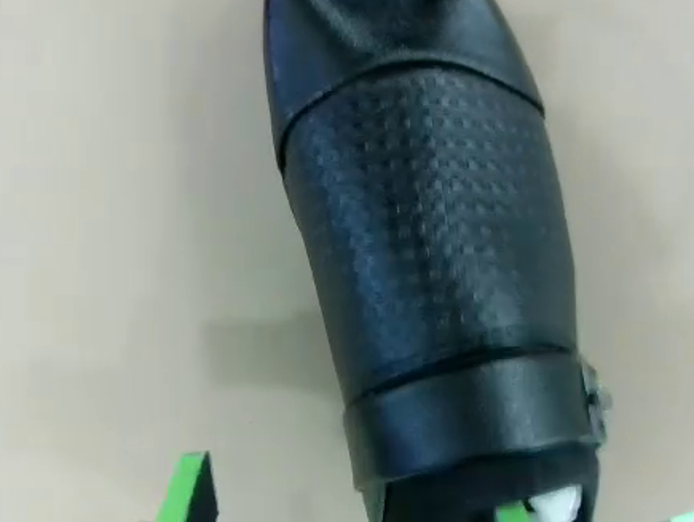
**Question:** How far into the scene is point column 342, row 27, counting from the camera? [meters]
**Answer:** 0.144 m.

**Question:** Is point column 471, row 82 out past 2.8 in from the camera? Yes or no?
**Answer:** Yes.

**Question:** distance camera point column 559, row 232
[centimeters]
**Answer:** 14.7 cm.

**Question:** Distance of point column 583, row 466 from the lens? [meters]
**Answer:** 0.126 m.

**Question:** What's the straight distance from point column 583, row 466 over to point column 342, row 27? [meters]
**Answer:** 0.126 m.

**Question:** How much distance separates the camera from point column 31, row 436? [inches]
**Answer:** 9.2 in.

